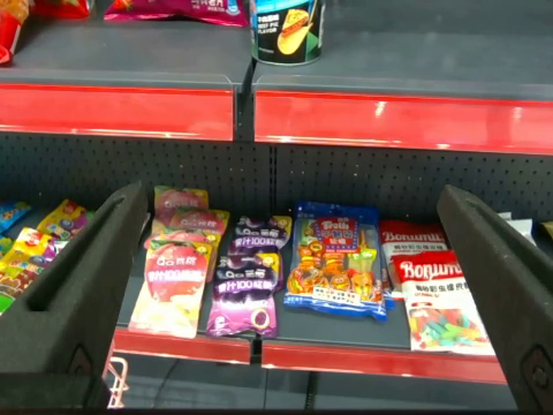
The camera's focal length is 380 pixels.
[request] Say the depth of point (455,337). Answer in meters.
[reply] 0.56 m.
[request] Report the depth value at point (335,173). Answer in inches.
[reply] 28 in.
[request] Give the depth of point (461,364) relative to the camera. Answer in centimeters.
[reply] 56 cm.
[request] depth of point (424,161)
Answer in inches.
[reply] 27 in.
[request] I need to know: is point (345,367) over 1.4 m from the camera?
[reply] Nope.
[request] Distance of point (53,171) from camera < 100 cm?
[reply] Yep.
